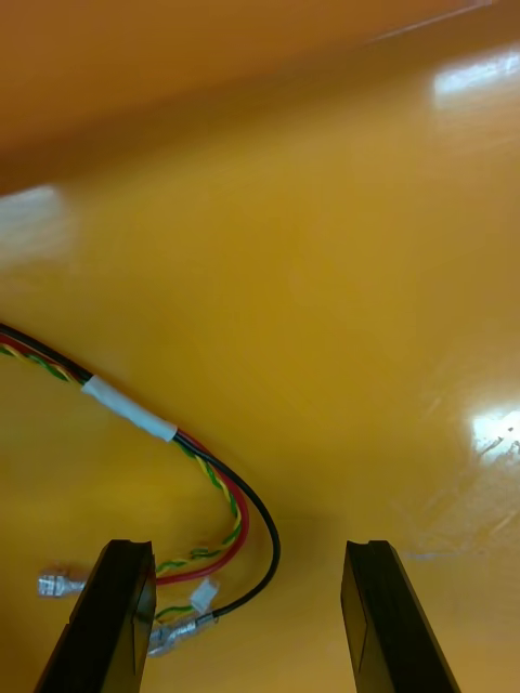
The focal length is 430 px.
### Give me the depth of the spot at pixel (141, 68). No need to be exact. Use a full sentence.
Seen from the camera, the spot at pixel (141, 68) lies at a depth of 8 centimetres.

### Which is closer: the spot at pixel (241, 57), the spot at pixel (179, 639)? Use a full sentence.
Weighing the spot at pixel (241, 57) against the spot at pixel (179, 639) for camera distance, the nearer is the spot at pixel (241, 57).

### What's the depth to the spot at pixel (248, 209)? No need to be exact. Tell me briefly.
The depth of the spot at pixel (248, 209) is 9 centimetres.

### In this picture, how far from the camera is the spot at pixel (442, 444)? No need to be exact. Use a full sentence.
The estimated depth of the spot at pixel (442, 444) from the camera is 11 centimetres.

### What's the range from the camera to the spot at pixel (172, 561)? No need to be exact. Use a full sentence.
The camera's distance to the spot at pixel (172, 561) comes out to 12 centimetres.

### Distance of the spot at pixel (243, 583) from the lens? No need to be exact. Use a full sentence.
In camera coordinates, the spot at pixel (243, 583) has a depth of 13 centimetres.

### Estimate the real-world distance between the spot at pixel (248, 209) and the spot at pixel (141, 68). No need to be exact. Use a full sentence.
Measured point to point, the spot at pixel (248, 209) and the spot at pixel (141, 68) are 3 centimetres apart.

